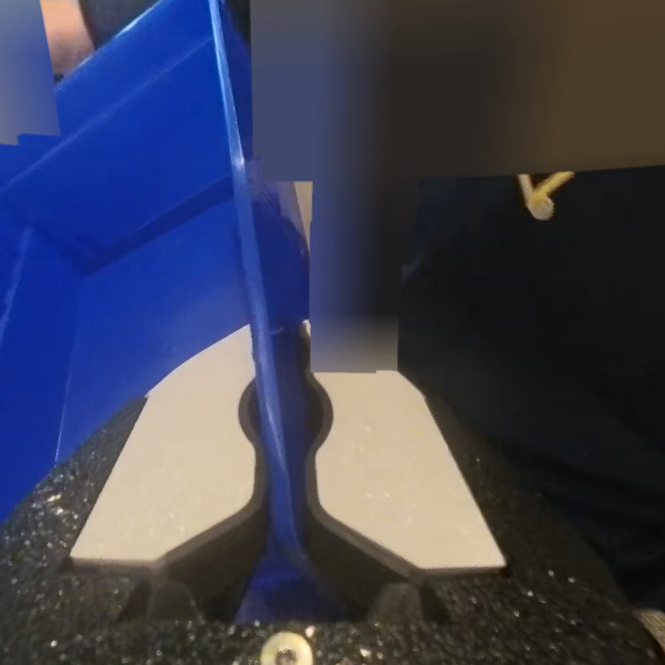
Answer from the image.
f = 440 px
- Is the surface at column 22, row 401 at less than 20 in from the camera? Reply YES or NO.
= YES
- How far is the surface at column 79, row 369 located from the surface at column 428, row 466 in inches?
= 10.6
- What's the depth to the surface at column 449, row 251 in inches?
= 10.2
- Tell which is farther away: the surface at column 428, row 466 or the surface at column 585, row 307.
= surface at column 585, row 307
